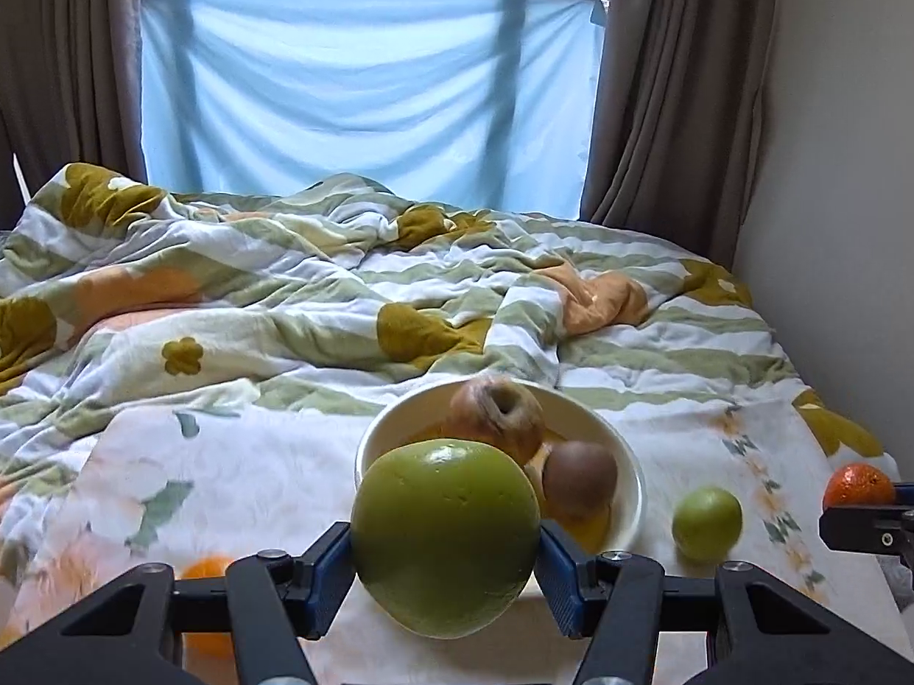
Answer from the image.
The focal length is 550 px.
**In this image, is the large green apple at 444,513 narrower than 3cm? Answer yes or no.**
no

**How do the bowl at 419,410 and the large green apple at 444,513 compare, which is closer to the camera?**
large green apple

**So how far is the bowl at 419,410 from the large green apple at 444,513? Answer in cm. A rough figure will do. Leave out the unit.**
29

